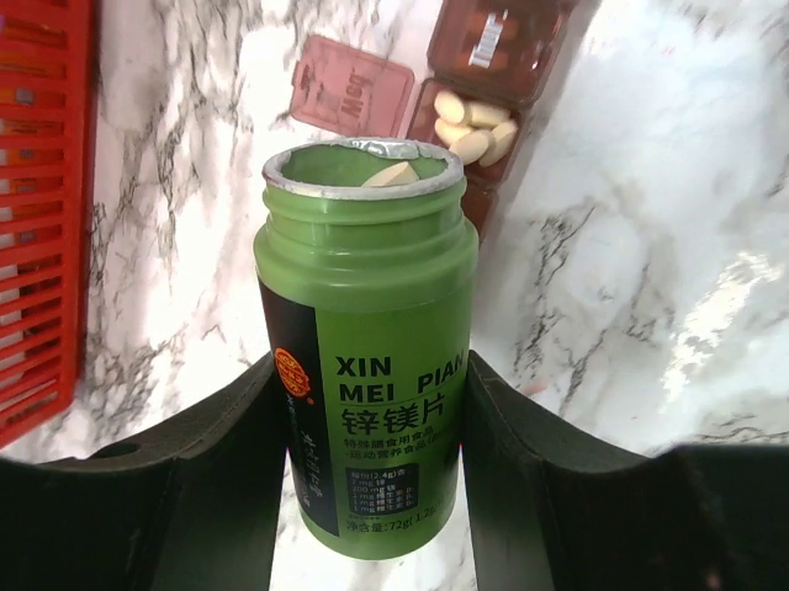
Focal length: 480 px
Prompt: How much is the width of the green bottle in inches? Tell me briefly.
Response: Approximately 1.7 inches.

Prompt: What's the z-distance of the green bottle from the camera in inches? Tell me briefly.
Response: Somewhere near 3.5 inches.

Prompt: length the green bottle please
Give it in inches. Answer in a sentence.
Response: That's around 4.2 inches.

